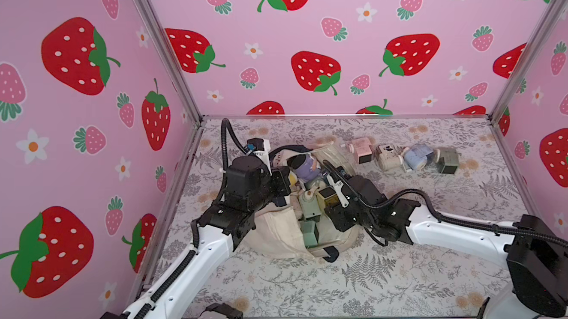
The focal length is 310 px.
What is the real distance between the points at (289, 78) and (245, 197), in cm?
63.9
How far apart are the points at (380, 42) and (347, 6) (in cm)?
16.7
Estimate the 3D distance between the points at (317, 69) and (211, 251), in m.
0.76
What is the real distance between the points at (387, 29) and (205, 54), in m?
0.61
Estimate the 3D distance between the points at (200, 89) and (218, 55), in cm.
17.2
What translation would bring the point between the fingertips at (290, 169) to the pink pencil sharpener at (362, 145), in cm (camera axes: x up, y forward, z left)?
6.3, 26.0, -21.5
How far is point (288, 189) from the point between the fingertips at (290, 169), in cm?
10.8
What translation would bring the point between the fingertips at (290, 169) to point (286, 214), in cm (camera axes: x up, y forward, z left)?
-10.4, -6.8, 0.2
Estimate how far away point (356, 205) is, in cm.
65.1
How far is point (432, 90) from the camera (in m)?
1.20
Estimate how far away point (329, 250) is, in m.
0.81
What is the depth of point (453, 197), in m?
1.01
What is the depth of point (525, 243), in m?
0.51
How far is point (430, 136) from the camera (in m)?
1.18
